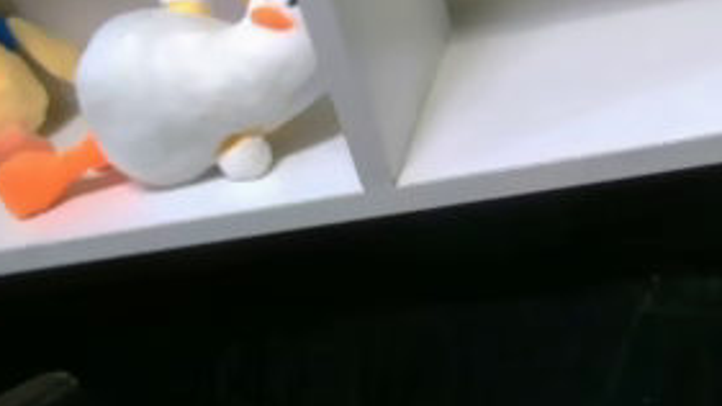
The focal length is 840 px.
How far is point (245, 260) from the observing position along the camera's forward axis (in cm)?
48.2

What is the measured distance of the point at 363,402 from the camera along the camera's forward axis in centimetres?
36.0

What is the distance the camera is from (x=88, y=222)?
382mm

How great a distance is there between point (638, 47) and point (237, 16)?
7.52 inches

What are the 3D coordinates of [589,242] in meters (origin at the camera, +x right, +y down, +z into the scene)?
(0.110, 0.019, 0.396)

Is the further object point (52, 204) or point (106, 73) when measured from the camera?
point (52, 204)

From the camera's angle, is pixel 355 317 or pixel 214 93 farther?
pixel 355 317

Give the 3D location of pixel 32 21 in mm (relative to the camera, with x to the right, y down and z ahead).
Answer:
(-185, -105, 508)

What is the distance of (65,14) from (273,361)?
0.794ft

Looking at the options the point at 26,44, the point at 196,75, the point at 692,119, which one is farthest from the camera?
the point at 26,44

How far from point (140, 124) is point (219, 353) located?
0.121 metres

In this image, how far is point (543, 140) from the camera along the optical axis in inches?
12.59

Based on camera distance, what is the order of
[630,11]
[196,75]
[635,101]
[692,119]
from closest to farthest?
[692,119] → [635,101] → [196,75] → [630,11]

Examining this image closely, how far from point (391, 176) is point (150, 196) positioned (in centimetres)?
11.8

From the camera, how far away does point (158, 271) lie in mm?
503

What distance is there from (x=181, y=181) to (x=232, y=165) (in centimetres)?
2.9

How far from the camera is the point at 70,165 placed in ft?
1.320

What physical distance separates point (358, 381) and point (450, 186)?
104 mm

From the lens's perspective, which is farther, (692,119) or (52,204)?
(52,204)

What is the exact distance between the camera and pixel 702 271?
355 mm

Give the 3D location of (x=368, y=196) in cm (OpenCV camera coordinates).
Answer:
(0.4, -0.3, 33.2)

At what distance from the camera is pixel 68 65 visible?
0.496 m

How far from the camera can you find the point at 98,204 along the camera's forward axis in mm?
392
